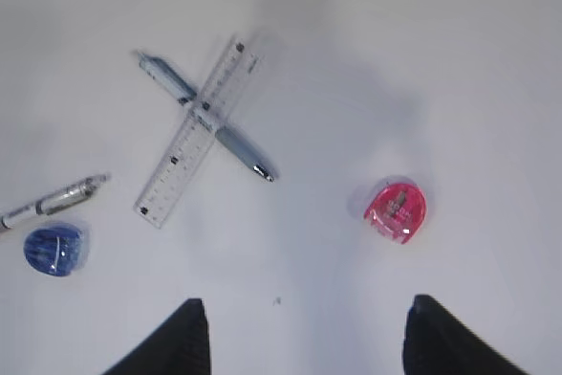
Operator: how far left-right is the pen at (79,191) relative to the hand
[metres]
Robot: Around 0.173 metres left.
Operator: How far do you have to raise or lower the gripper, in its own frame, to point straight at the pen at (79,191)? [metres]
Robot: Move 0.068 metres down.
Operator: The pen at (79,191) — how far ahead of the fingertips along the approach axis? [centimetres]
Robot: That'd be 25.4 centimetres.
